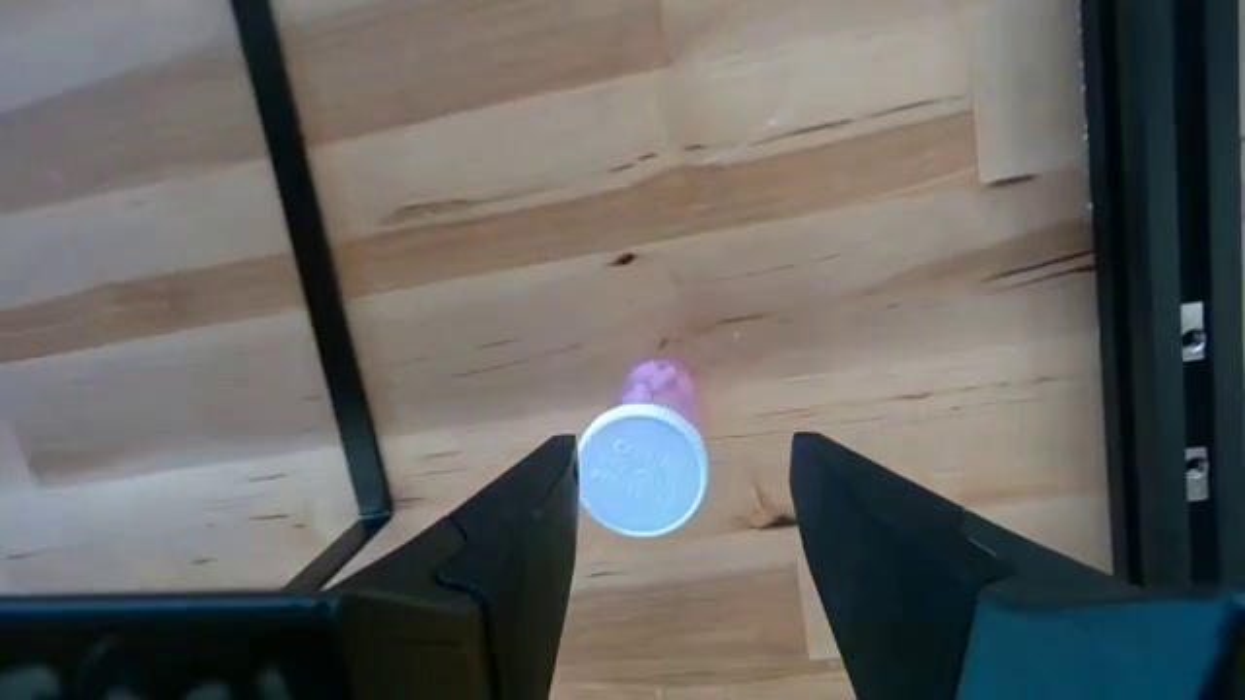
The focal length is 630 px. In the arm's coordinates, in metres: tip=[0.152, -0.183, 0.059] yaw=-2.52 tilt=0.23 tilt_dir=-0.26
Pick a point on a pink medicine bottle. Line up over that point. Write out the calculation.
Pink medicine bottle: pixel (644, 463)
Where the gripper would land: (700, 436)
Error right in the image ≈ -0.011 m
Error up in the image ≈ -0.005 m
Image right, in the arm's axes = (cos(yaw), sin(yaw)) = (cos(-2.52), sin(-2.52)) = (-0.813, -0.582)
Image up, in the arm's axes = (-sin(yaw), cos(yaw)) = (0.582, -0.813)
Move = error right × image right + error up × image up = -0.011 × (-0.813, -0.582) + (-0.005) × (0.582, -0.813) = (0.006, 0.010) m
Target = tip + move = (0.152, -0.183) + (0.006, 0.010) = (0.158, -0.173) m
Length of the move = √(0.006² + 0.010²) = 0.012 m
Lined up before moving (within 0.02 m)? 0.012 < 0.02, so yes
